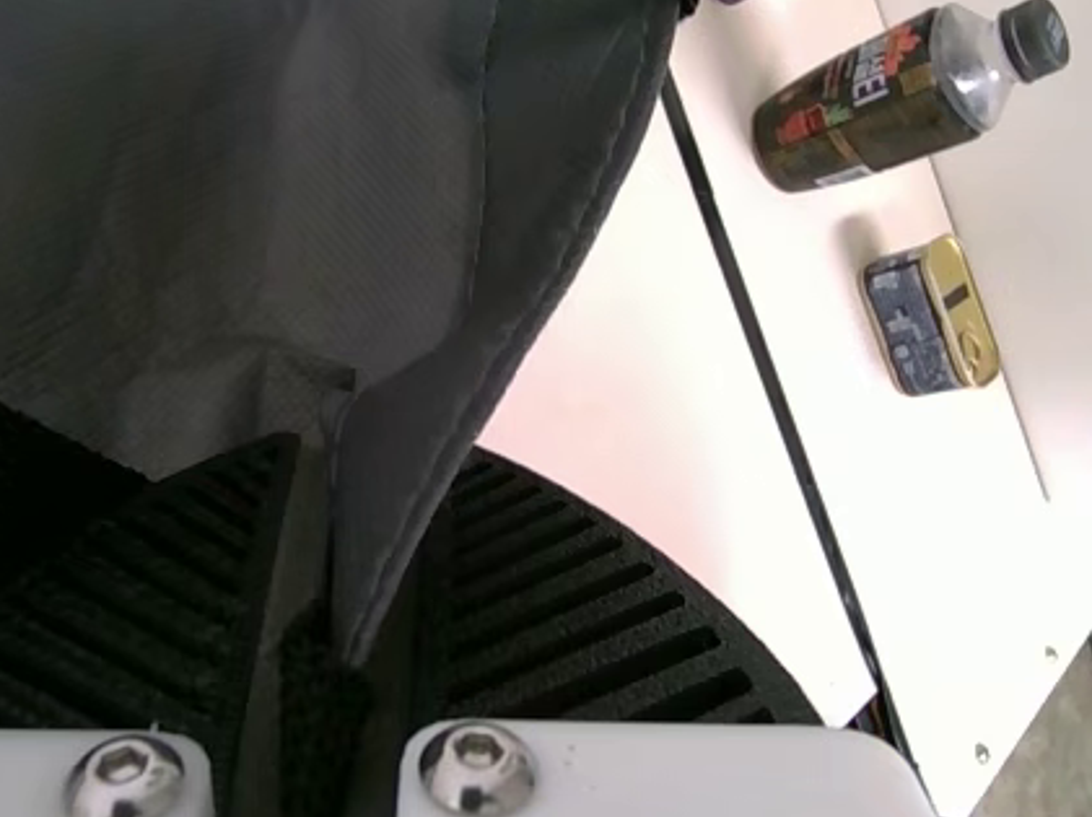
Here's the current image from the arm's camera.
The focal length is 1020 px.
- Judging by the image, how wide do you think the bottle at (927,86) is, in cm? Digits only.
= 7.2
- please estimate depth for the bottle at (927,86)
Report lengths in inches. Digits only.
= 21.0
